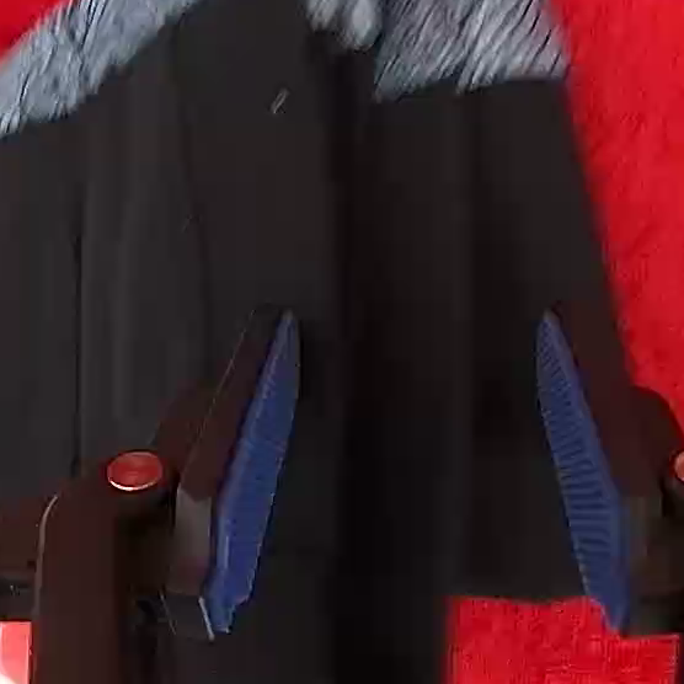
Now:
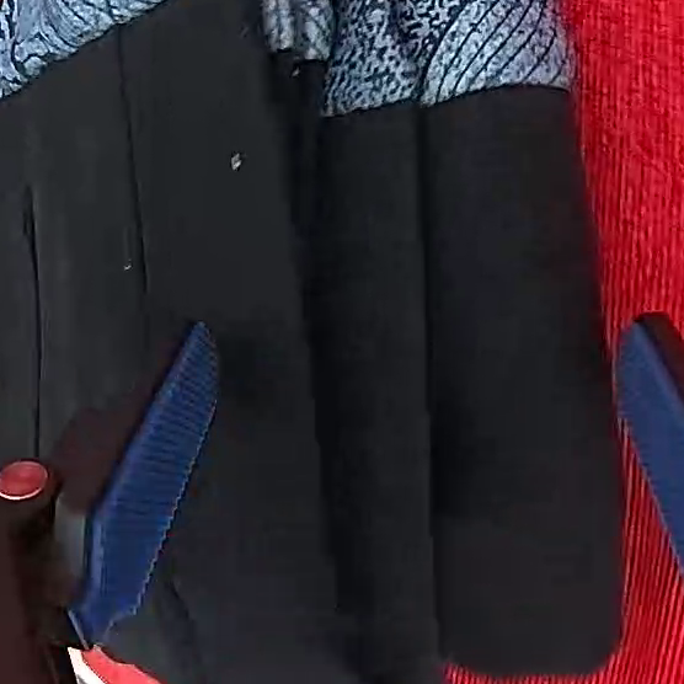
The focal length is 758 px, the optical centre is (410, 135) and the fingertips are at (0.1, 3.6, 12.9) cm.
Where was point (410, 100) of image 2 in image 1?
[450, 83]
